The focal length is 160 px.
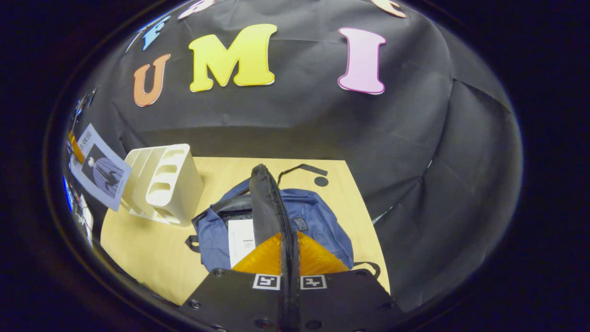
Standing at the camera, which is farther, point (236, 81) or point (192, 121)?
point (192, 121)

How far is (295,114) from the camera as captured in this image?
0.562 m

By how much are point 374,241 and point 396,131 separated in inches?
19.23

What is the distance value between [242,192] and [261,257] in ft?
1.546

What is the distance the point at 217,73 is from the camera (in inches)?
17.79

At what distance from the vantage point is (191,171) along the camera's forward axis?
45.7 centimetres

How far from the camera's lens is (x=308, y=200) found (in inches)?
18.83

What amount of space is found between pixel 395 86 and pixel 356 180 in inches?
21.02

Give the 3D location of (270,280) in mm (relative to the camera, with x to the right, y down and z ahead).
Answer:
(-12, 67, 61)

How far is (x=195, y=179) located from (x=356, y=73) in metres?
0.697

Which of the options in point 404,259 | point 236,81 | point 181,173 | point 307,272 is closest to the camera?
point 307,272

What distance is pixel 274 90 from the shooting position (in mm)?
504

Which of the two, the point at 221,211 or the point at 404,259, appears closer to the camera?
the point at 221,211

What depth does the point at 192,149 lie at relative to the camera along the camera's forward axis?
2.240ft

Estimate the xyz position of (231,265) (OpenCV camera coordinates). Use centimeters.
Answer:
(-15.6, 27.4, 29.3)

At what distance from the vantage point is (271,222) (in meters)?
0.158

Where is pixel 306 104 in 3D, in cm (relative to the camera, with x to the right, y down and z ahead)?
(4.3, -25.1, 53.2)

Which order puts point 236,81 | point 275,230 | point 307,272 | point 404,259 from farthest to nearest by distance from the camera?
point 404,259
point 236,81
point 275,230
point 307,272

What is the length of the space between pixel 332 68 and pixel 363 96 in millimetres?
156

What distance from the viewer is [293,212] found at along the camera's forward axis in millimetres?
449

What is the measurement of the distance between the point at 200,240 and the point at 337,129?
2.125 ft

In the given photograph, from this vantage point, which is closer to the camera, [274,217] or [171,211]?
[274,217]

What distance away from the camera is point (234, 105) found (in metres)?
0.541
